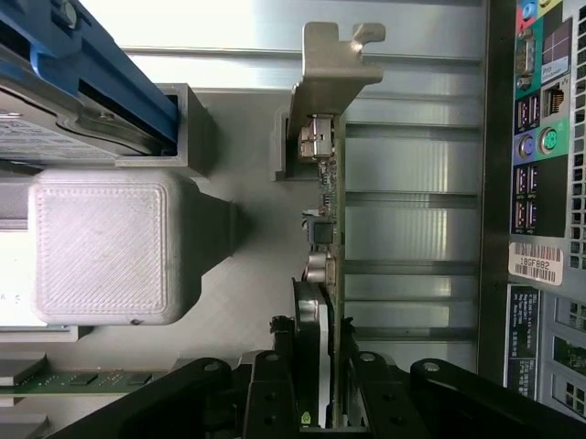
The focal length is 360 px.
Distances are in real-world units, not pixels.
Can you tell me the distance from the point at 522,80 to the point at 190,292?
19.8cm

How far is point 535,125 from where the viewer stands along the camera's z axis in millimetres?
177

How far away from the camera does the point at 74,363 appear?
0.659ft

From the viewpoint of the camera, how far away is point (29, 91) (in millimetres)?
82

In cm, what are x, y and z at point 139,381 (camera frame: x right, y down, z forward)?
(-7.9, 8.2, 18.6)

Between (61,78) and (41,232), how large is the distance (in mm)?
39

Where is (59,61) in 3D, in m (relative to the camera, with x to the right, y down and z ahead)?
(-0.051, -0.035, 0.078)

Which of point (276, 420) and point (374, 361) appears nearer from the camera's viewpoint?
point (276, 420)

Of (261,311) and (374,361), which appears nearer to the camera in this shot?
(374,361)

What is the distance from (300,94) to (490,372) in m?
0.188

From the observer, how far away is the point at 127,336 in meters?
0.202

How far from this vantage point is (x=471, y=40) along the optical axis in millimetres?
207

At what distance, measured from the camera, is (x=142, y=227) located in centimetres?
6.2

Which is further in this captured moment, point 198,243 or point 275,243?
point 275,243

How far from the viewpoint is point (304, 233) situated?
0.205 m

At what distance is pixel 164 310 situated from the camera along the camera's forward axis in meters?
0.063

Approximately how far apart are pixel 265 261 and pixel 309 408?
9.2cm

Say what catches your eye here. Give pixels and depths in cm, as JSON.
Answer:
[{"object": "gpu", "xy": [329, 230], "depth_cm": 13.2}, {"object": "computer case", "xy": [499, 183], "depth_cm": 19.4}]
